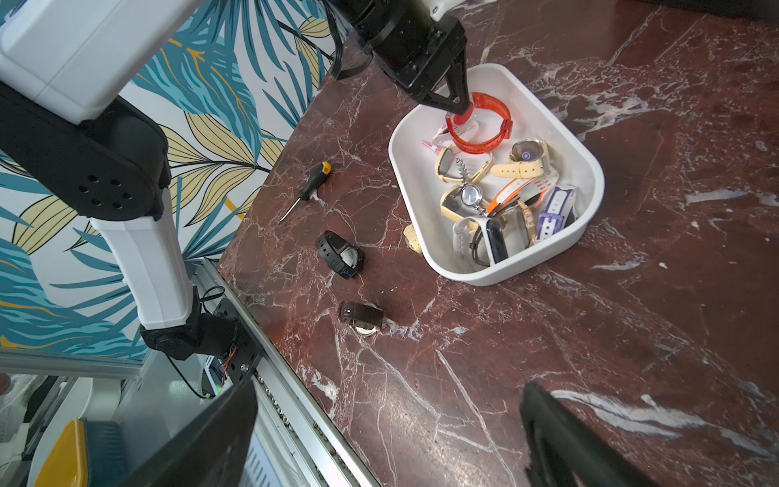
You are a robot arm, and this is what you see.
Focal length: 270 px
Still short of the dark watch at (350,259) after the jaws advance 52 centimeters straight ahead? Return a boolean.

False

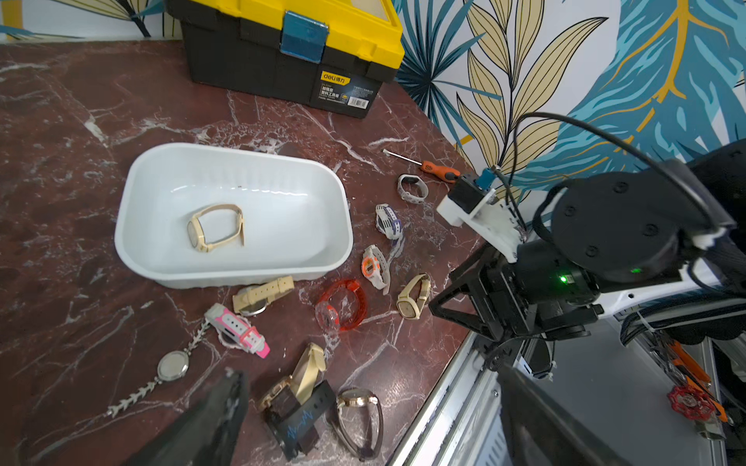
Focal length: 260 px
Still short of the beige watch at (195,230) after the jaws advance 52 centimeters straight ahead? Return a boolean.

False

